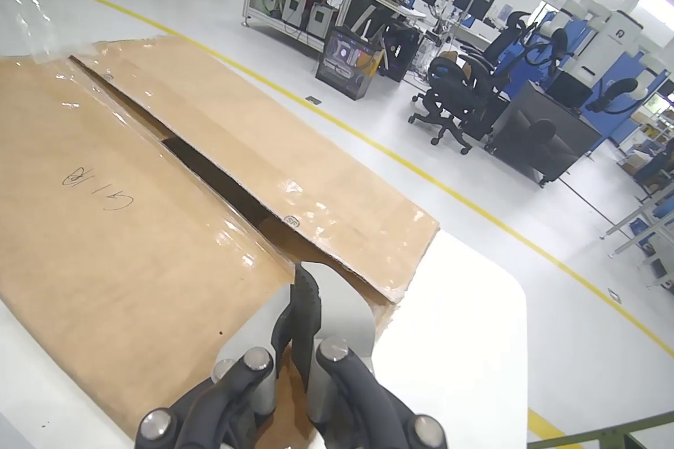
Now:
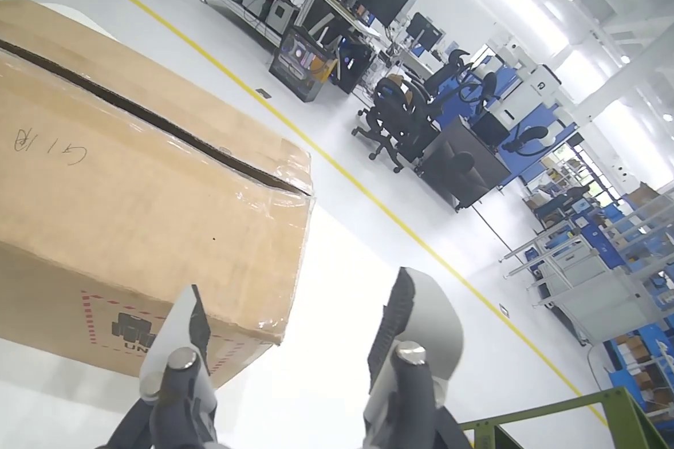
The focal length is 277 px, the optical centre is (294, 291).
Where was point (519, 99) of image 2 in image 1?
[597, 52]
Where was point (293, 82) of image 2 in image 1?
[341, 82]
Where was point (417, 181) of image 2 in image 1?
[489, 160]
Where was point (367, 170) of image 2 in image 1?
[431, 157]
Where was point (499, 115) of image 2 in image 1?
[577, 73]
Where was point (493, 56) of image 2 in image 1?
[557, 12]
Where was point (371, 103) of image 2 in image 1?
[427, 86]
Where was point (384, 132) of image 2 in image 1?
[445, 113]
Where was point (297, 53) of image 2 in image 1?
[342, 53]
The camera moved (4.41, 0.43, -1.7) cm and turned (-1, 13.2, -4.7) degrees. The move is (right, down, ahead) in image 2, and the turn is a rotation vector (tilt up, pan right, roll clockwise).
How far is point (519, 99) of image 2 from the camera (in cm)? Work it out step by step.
Match in image 1: (597, 52)
Lens distortion: too large to triangulate
Estimated depth ≈ 270.8 cm
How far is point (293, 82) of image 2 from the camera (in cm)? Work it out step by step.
Match in image 1: (341, 82)
Lens distortion: too large to triangulate
Estimated depth ≈ 251.9 cm
